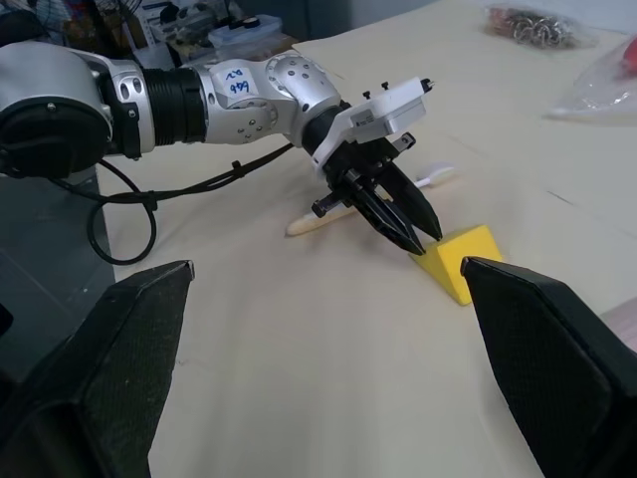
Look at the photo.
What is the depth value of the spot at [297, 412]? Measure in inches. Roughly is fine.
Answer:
10 inches
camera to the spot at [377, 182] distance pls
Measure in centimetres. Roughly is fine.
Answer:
31 centimetres
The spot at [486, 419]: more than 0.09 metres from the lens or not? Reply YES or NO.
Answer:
YES
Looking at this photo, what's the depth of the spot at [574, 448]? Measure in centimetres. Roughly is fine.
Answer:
6 centimetres
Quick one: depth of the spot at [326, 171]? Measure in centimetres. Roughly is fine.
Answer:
32 centimetres
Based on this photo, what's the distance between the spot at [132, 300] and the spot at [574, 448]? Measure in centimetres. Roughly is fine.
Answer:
8 centimetres
